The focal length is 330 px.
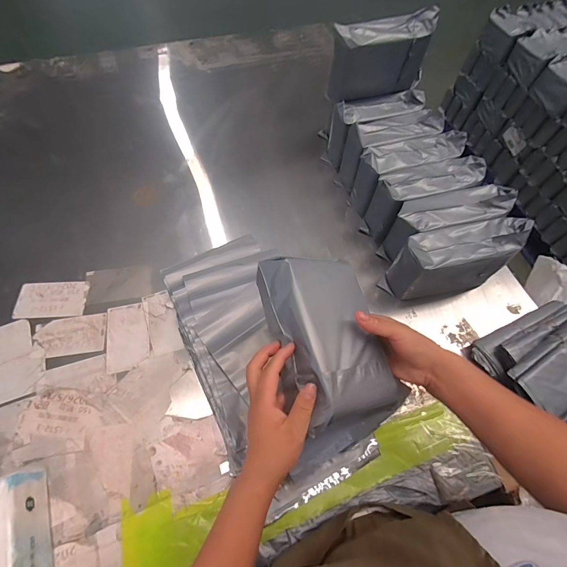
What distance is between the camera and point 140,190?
0.788 meters

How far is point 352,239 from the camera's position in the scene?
75.8 cm

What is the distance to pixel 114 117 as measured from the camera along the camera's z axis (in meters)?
0.927

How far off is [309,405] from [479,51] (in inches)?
75.38

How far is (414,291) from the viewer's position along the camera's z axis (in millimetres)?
635

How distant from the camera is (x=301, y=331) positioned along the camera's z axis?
1.256 feet

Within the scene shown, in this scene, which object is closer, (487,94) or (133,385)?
(133,385)

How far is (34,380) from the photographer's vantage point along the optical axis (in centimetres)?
57.6

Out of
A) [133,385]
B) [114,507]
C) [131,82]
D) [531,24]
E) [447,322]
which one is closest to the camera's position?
[114,507]

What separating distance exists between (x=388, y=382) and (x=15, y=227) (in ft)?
2.689

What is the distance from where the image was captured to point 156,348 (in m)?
0.604

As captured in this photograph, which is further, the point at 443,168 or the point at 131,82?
the point at 131,82

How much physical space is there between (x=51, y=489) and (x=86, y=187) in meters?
0.641

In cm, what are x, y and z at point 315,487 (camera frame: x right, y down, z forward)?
(4.8, 31.0, 49.0)

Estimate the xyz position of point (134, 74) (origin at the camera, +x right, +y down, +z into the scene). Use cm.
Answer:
(-45.2, -63.6, 100.1)

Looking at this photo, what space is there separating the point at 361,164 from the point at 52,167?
2.501ft

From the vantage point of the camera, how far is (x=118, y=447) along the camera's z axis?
0.525 metres

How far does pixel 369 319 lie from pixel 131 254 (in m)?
0.541

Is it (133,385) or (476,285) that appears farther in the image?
(476,285)

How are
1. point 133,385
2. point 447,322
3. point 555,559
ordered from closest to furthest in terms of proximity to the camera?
point 555,559 < point 133,385 < point 447,322

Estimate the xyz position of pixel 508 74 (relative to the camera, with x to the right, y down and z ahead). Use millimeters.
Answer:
(976, -905, 1432)

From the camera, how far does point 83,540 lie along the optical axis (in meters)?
0.469

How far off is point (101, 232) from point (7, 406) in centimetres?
37.6
